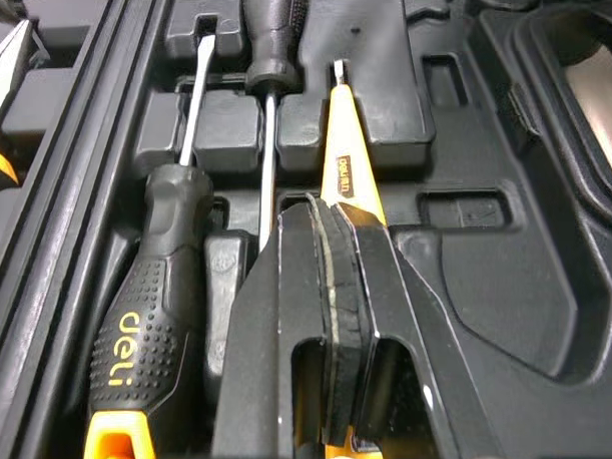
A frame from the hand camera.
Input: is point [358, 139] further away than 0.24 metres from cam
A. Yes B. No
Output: B. No
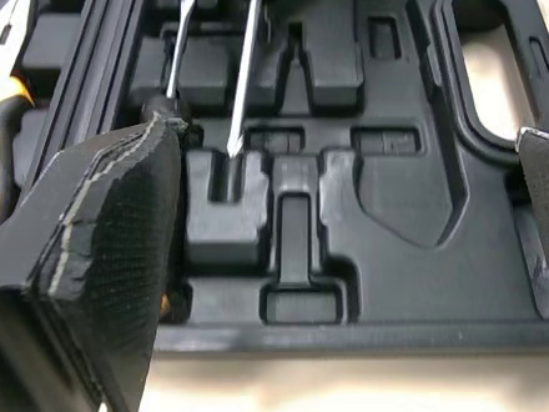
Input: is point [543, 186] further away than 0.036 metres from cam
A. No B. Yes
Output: B. Yes
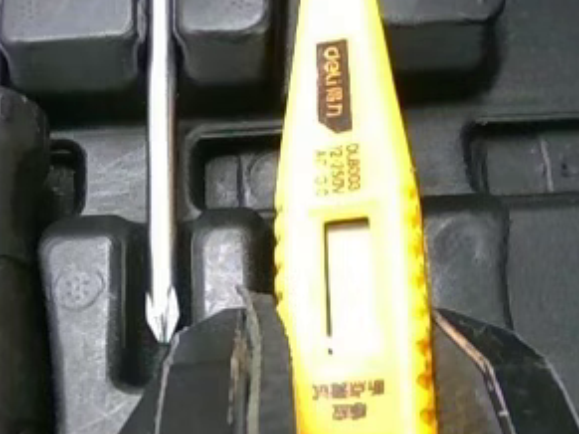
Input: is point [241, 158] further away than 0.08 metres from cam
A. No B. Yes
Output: B. Yes
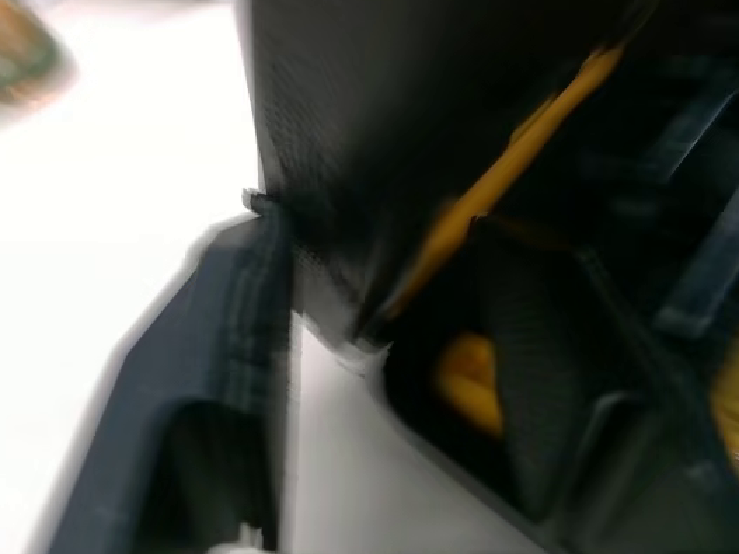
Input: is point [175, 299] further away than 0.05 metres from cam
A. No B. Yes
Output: B. Yes
